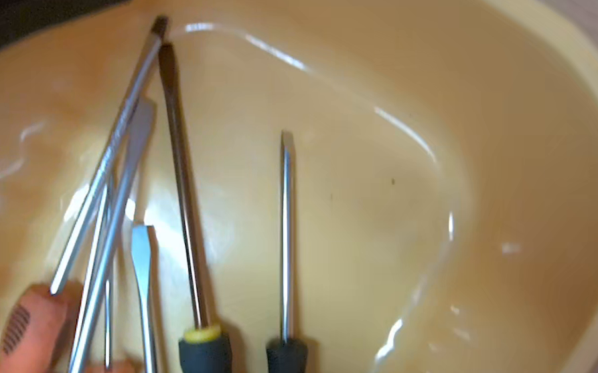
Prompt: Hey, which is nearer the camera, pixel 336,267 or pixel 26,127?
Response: Pixel 26,127.

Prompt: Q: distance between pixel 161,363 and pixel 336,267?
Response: Approx. 7.5 cm.

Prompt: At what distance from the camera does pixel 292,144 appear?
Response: Approx. 17.2 cm.

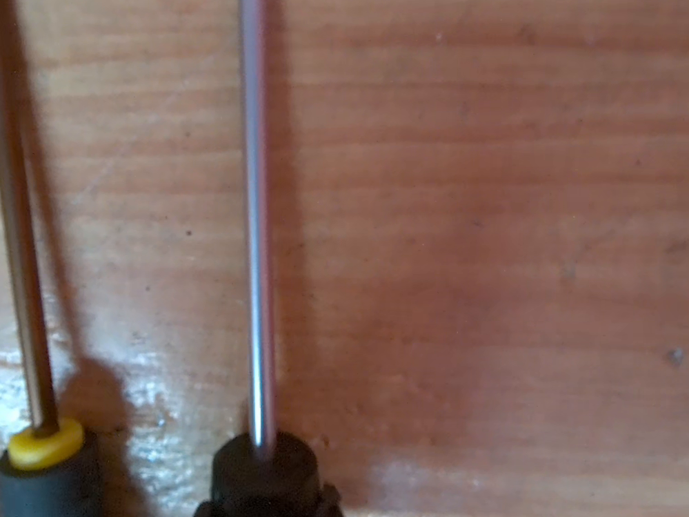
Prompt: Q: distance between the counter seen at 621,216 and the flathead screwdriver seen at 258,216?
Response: Approx. 6.6 cm.

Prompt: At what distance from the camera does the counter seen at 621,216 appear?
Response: Approx. 9.4 cm.

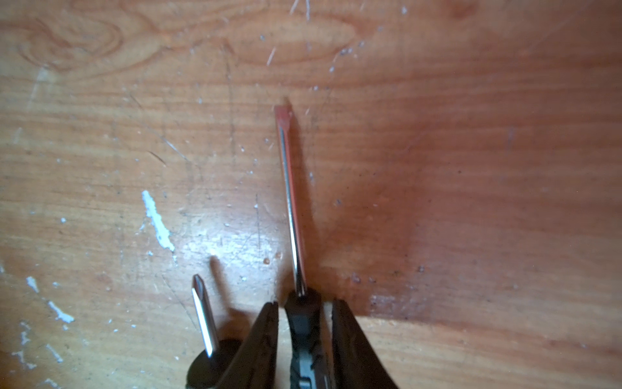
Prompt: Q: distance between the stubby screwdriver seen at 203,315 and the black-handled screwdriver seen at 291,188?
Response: Approx. 6.5 cm.

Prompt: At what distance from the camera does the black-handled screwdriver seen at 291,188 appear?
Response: Approx. 8.4 cm.

